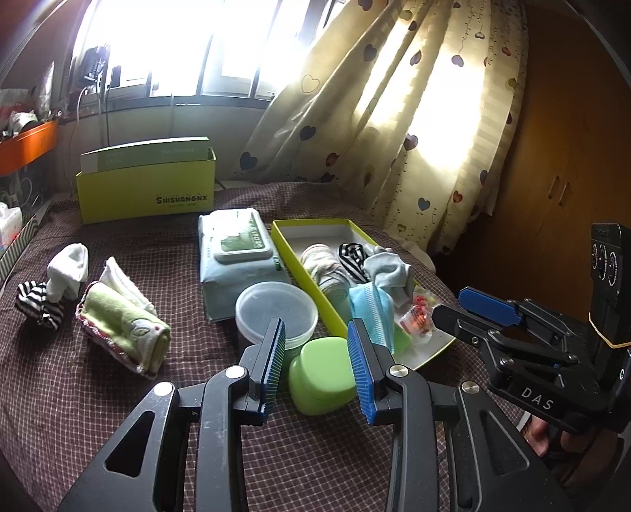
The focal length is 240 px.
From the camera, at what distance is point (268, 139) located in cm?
55.6

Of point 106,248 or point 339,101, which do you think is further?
point 339,101

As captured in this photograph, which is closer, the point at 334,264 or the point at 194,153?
the point at 334,264

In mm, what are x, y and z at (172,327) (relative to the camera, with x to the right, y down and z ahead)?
(-150, 68, 220)

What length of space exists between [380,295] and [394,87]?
62.8 centimetres

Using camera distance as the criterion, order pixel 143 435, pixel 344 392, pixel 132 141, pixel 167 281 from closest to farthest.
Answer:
pixel 143 435 → pixel 344 392 → pixel 167 281 → pixel 132 141

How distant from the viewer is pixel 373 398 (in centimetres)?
7.1

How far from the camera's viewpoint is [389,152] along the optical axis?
0.643 metres

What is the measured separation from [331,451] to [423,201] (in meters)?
0.859

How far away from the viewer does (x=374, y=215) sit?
2.847 feet

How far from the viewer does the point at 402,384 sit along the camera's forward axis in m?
0.071

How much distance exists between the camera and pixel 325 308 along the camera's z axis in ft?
0.873

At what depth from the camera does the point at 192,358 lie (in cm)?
20.0

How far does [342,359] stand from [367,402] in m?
0.109

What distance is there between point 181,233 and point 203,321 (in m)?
0.180

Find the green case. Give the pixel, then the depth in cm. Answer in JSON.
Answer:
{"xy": [321, 374], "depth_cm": 16.4}

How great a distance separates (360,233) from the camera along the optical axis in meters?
0.424

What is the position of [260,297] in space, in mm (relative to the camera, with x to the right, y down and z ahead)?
(-47, 30, 209)

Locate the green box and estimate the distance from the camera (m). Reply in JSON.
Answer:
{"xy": [145, 197], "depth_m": 0.336}
